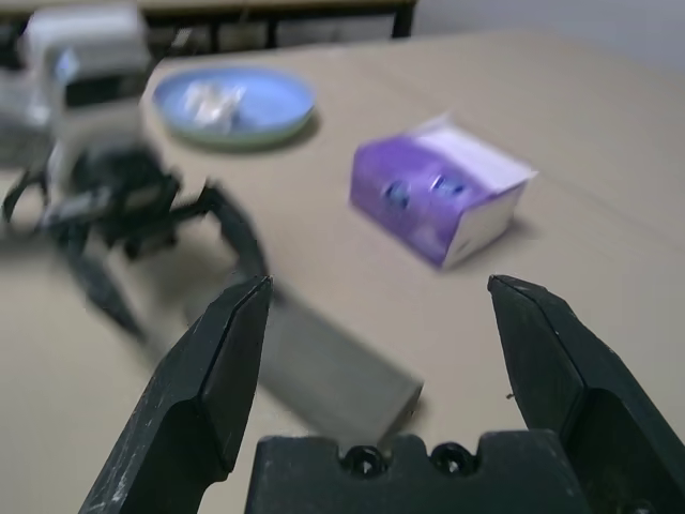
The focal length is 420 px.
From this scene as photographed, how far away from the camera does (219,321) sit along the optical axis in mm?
98

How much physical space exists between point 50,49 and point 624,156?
62.0 cm

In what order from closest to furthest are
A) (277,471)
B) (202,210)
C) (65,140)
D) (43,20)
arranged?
(277,471) < (43,20) < (65,140) < (202,210)

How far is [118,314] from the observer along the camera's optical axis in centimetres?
21.5

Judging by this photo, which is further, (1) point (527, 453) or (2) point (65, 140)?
(2) point (65, 140)

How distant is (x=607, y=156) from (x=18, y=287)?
0.644 metres

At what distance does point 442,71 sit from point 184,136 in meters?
0.497

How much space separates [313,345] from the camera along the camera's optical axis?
0.831 feet

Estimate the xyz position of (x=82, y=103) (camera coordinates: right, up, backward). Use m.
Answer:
(-0.123, 0.074, -0.201)

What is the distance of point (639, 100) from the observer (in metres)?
0.729

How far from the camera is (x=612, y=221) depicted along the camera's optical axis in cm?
43.0

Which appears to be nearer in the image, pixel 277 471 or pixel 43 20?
pixel 277 471

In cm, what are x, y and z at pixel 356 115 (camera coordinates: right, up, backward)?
(2.5, 19.3, -57.5)

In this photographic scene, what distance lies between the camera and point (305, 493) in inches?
2.29

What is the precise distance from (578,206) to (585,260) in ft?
0.317

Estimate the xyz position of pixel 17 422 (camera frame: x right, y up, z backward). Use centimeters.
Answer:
(-17.4, -9.0, -22.7)

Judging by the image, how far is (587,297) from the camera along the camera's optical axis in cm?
34.1

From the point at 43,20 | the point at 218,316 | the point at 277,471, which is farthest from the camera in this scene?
the point at 43,20

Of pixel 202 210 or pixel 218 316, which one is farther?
pixel 202 210

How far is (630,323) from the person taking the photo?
0.323m

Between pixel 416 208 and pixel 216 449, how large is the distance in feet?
0.903

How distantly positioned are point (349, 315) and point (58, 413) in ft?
0.605

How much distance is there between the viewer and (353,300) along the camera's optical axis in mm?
316
